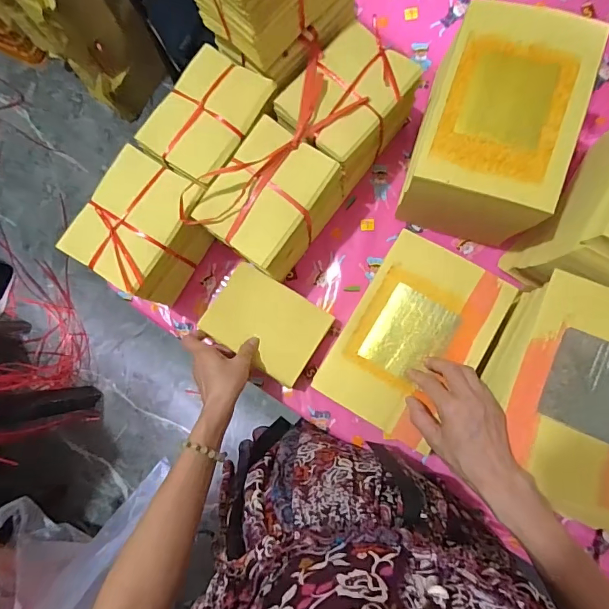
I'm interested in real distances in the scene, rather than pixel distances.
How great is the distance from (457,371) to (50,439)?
129.4cm

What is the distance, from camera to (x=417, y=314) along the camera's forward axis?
0.511m

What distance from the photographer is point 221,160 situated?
53.7cm

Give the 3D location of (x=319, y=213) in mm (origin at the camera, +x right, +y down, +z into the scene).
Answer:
(21, -128, 584)

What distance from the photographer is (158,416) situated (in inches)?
54.59

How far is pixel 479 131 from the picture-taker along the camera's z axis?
0.480 metres

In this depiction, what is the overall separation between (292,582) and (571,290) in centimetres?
42.3

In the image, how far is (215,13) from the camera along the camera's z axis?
0.502m

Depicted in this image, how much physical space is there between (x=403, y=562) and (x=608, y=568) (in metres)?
0.458

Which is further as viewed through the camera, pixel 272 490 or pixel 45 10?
pixel 45 10

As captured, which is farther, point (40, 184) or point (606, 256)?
point (40, 184)

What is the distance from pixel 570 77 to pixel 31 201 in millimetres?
1610

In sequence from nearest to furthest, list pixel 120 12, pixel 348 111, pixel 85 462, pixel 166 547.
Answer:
pixel 166 547, pixel 348 111, pixel 120 12, pixel 85 462

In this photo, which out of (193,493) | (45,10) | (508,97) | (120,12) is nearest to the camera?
(193,493)

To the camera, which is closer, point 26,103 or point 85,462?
point 85,462

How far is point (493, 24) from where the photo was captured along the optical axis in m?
0.500

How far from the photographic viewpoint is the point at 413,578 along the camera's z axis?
273 millimetres

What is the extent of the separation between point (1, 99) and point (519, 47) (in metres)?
1.794

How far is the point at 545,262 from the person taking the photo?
0.520m

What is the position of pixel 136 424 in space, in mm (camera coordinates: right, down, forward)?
(-561, 399, 1382)

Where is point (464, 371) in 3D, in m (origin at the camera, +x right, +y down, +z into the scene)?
(0.176, 0.073, 0.456)

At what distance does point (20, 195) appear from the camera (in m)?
1.462

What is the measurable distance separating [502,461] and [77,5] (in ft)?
4.622
